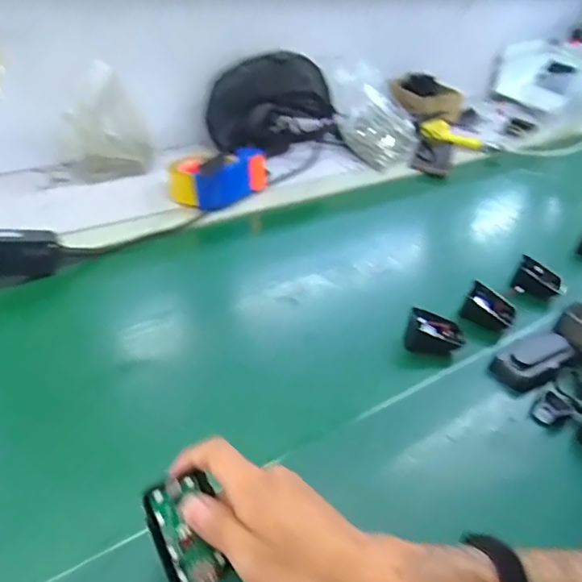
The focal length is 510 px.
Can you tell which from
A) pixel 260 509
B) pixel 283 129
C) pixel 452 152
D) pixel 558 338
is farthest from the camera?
pixel 452 152

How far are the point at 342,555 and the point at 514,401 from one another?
1.075 feet

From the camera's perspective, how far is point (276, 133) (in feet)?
3.509

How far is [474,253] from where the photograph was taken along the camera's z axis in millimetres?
1139

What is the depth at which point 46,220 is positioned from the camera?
0.871m

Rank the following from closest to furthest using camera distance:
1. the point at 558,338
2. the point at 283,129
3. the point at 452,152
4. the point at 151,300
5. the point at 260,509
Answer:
the point at 260,509
the point at 558,338
the point at 151,300
the point at 283,129
the point at 452,152

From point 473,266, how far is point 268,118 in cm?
57.1

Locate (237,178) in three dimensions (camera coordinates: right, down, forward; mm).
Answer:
(-88, -184, 829)

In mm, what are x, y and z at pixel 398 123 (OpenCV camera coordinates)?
(218, -338, 1021)

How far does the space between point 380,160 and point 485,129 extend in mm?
370

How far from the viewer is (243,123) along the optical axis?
1.077 m

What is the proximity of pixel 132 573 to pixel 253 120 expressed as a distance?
2.922 feet

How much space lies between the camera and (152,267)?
88.7 cm

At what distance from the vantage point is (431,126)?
109.4 centimetres

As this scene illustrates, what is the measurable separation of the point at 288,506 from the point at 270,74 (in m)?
0.889

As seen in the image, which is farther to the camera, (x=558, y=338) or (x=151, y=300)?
(x=151, y=300)

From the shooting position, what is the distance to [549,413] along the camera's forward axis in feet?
1.740

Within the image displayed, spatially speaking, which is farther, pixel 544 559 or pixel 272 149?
pixel 272 149

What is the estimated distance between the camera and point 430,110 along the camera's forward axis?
1.183 meters

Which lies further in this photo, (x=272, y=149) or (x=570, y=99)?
(x=570, y=99)

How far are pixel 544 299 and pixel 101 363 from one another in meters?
0.764

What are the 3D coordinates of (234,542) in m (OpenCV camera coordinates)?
(-0.034, 0.149, 0.300)

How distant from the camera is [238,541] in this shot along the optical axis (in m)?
0.299
